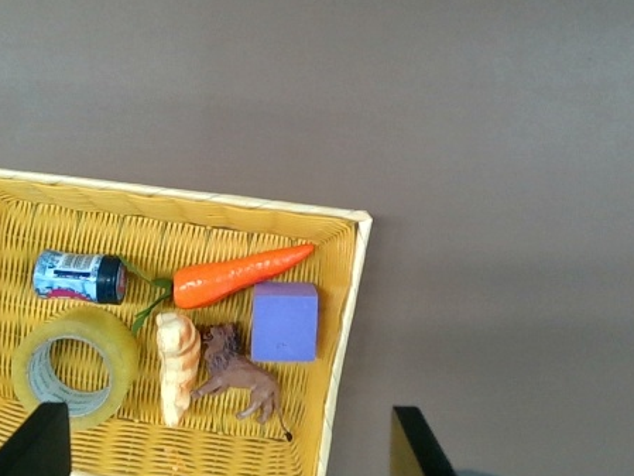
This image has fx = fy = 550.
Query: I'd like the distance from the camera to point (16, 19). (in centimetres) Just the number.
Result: 50.8
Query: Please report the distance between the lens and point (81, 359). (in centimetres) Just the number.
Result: 56.0
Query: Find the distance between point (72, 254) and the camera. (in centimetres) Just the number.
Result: 51.2
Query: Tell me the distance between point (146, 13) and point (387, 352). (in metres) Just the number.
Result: 0.422
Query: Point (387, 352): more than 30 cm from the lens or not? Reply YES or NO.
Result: YES
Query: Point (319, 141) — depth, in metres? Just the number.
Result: 0.546
